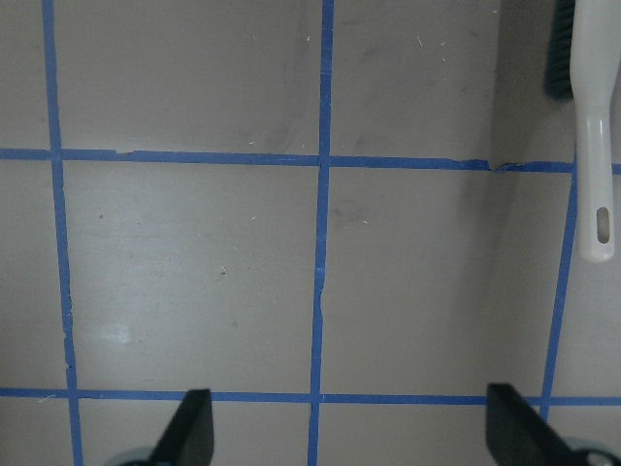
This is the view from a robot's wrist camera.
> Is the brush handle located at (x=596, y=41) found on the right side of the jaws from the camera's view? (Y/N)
Y.
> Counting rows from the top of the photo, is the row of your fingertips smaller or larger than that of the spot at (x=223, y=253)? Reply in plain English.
The row number is larger for the fingertips.
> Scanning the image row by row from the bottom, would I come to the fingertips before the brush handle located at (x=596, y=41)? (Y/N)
Y.
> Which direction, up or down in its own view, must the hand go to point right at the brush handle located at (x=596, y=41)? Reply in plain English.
Up, in the image.
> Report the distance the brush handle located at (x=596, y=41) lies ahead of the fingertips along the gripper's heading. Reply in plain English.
Approximately 20.7 centimeters.
